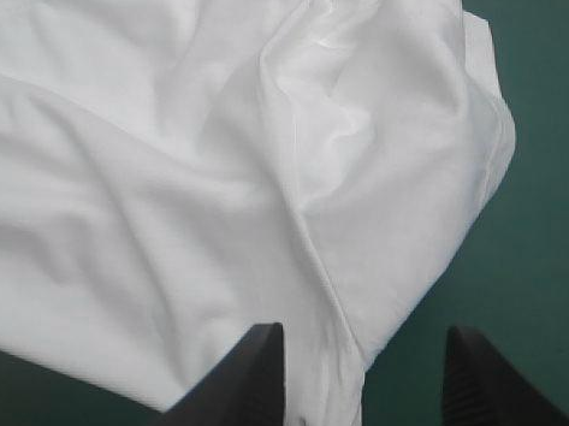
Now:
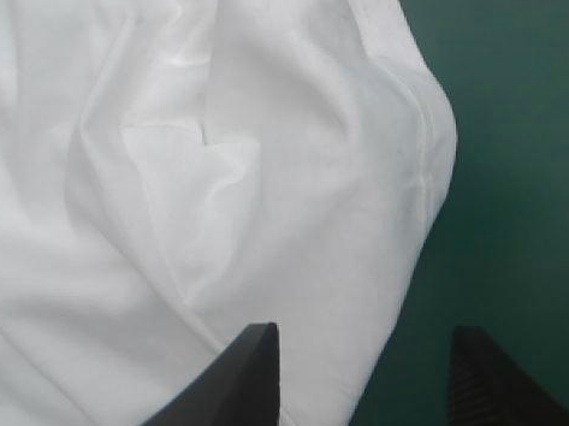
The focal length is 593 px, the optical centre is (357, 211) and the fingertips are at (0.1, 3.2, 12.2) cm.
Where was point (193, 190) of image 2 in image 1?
[322, 130]
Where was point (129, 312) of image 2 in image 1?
[240, 211]
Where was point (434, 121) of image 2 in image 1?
[505, 130]
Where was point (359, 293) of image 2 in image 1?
[429, 233]
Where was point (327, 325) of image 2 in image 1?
[399, 253]
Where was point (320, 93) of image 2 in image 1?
[443, 78]
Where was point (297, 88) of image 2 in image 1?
[425, 73]
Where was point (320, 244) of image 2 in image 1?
[414, 187]
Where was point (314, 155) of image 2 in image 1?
[428, 121]
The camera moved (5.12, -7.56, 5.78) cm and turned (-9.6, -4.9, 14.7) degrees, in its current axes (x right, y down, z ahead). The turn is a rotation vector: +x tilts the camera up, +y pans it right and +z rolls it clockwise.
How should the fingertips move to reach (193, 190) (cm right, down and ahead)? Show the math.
In image 1: (322, 130)
Lens distortion: small
Corrected for the turn = (322, 130) rotated by (9.6, 4.9, -14.7) degrees = (339, 32)
Shift in y = 32 - 190 = -158 px
Pixels from centre = 32 - 211 = -179 px
Depth = (focal length * move down - pixels from centre * move ahead) / shift = (593 * (-7.56) - (-179) * 5.78) / (-158) = (-4483.08 - (-1034.62)) / (-158) = -3448.46 / (-158) = 21.8 cm
Right of the camera = (x - centre x) * depth / focal length = (193 - 357) * 21.8 / 593 = -6.0 cm
Down from the camera = (y - centre y) * depth / focal length = (190 - 211) * 21.8 / 593 = -0.8 cm
From the fingertips = (right, down, depth) - fingertips = (-6.0, -0.8, 21.8) - (0.1, 3.2, 12.2) = (-6.1, -4.0, 9.6) cm
Between the fingers? no
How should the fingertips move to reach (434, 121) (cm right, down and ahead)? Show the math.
In image 1: (505, 130)
Lens distortion: small
Corrected for the turn = (505, 130) rotated by (9.6, 4.9, -14.7) degrees = (527, -22)
Shift in y = -22 - 121 = -143 px
Pixels from centre = -22 - 211 = -233 px
Depth = (focal length * move down - pixels from centre * move ahead) / shift = (593 * (-7.56) - (-233) * 5.78) / (-143) = (-4483.08 - (-1346.74)) / (-143) = -3136.34 / (-143) = 21.9 cm
Right of the camera = (x - centre x) * depth / focal length = (434 - 357) * 21.9 / 593 = 2.8 cm
Down from the camera = (y - centre y) * depth / focal length = (121 - 211) * 21.9 / 593 = -3.3 cm
From the fingertips = (right, down, depth) - fingertips = (2.8, -3.3, 21.9) - (0.1, 3.2, 12.2) = (2.7, -6.5, 9.7) cm
Between the fingers? no
